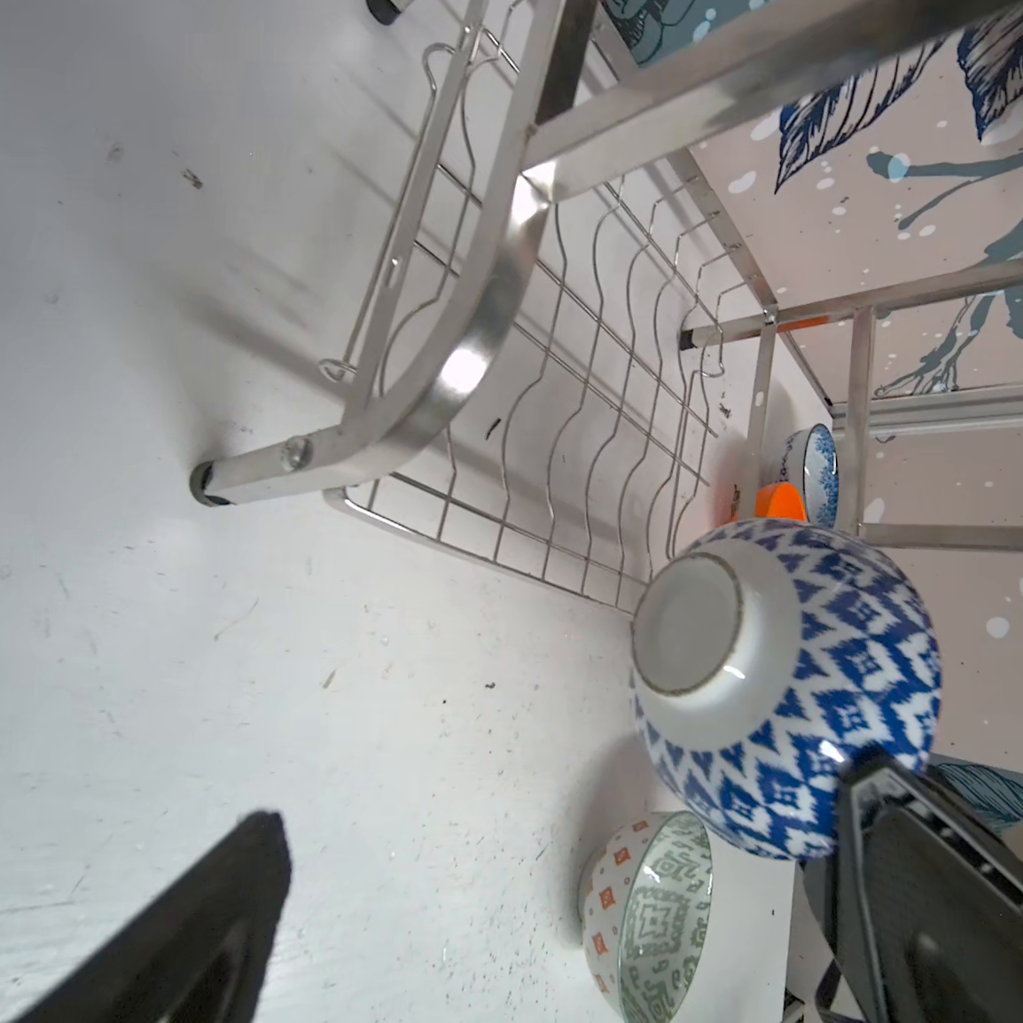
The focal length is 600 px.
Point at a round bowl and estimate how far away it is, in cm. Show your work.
Location: (785, 675)
Edge pixels: (667, 785), (899, 569)
Size in the image = √((899 - 667)² + (785 - 569)²) = 317 px
True size ≈ 10.2 cm
Depth = focal length · true size / size in the image = 600 · 10.2 / 317 = 19.3 cm
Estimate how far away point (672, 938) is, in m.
0.414
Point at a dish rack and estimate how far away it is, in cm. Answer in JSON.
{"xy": [543, 469], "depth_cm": 37.2}
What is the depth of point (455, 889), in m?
0.315
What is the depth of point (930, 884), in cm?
7.8
